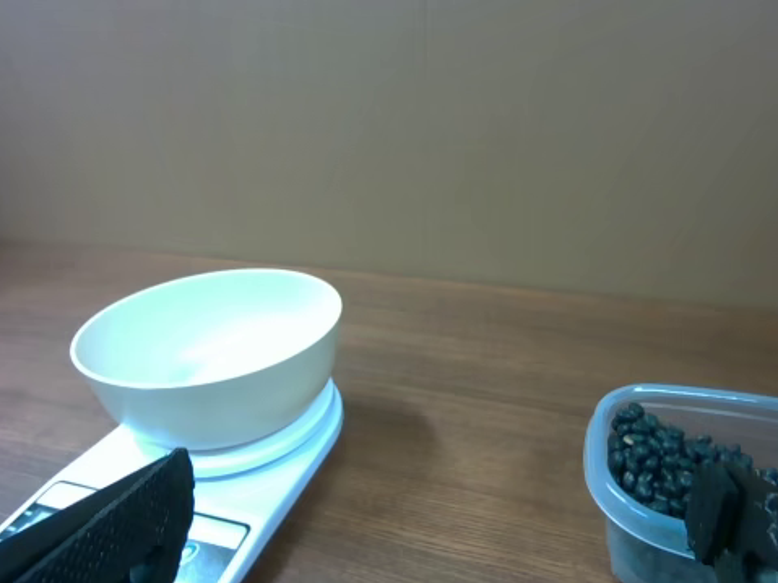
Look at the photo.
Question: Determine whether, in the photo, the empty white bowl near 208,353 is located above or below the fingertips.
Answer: Above.

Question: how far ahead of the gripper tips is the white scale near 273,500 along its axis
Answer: 6.2 inches.

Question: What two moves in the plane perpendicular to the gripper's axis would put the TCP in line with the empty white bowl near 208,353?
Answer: 7.4 inches left, 5.5 inches down.

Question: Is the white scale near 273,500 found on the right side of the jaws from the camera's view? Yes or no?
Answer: No.

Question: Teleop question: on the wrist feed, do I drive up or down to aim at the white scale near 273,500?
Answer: Down.

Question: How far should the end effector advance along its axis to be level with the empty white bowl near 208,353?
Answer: 10.8 inches.

